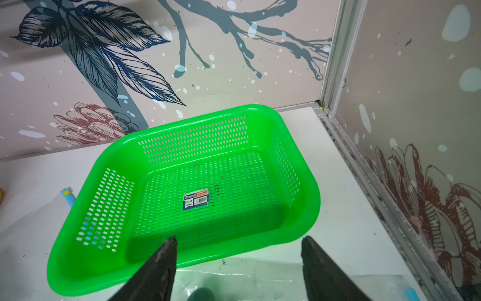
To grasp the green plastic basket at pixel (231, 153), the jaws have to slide left.
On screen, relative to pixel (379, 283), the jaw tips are higher.
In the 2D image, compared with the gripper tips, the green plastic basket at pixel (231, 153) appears higher.
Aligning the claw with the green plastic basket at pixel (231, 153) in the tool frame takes 22 mm to the left and 105 mm down.
